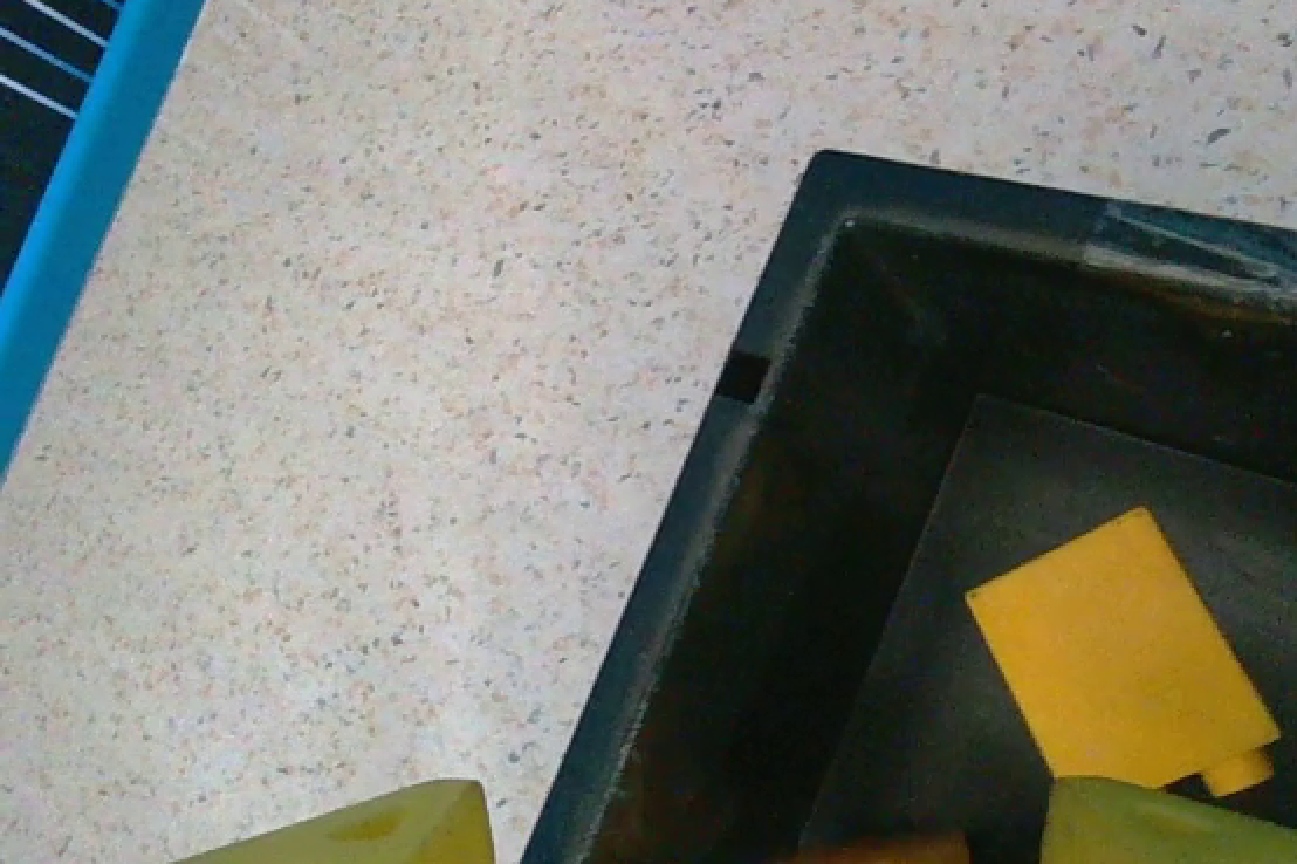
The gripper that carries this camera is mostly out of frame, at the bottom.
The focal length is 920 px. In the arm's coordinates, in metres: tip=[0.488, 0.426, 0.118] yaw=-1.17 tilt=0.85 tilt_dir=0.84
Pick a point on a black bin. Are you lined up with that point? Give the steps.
Black bin: at (703, 616)
Where the gripper would land if it went straight down: (978, 792)
Gap right in the image ≈ -0.021 m
Gap up in the image ≈ 0.025 m
Image right, in the arm's axes = (cos(yaw), sin(yaw)) = (cos(-1.17), sin(-1.17)) = (0.390, -0.921)
Image up, in the arm's axes = (-sin(yaw), cos(yaw)) = (0.921, 0.390)
Move = gap right × image right + gap up × image up = -0.021 × (0.390, -0.921) + 0.025 × (0.921, 0.390) = (0.015, 0.029) m
Target = tip + move = (0.488, 0.426) + (0.015, 0.029) = (0.503, 0.455) m
Distance to move = √(0.015² + 0.029²) = 0.033 m
Lined up (within 0.02 m)? 0.033 ≥ 0.02, so no
